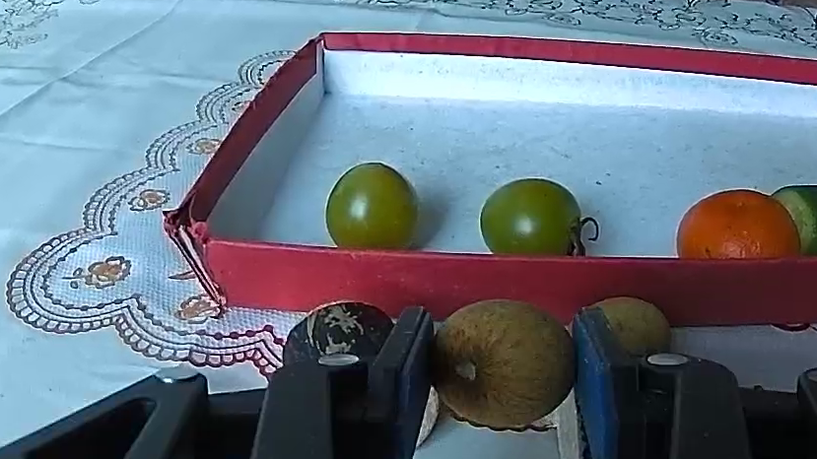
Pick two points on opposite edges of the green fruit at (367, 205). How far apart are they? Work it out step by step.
Physical size ~ 3.2 cm
Edges: (326, 205), (418, 205)
Apparent size = 418 - 326 = 92 px
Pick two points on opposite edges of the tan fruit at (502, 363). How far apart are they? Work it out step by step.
Physical size ~ 2.6 cm
Edges: (502, 300), (502, 428)
Apparent size = 428 - 300 = 128 px
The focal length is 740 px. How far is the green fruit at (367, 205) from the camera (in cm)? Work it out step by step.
Depth = focal length * physical size / apparent size = 740 * 3.2 / 92 = 25.7 cm
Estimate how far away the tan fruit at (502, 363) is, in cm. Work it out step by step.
Depth = focal length * physical size / apparent size = 740 * 2.6 / 128 = 15.0 cm
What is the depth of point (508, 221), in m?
0.25
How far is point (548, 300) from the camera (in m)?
0.23
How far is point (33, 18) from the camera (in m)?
0.52
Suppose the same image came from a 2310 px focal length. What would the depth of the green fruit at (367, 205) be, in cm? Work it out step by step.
Depth = focal length * physical size / apparent size = 2310 * 3.2 / 92 = 80.3 cm
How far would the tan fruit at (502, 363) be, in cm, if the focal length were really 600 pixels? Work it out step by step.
Depth = focal length * physical size / apparent size = 600 * 2.6 / 128 = 12.2 cm
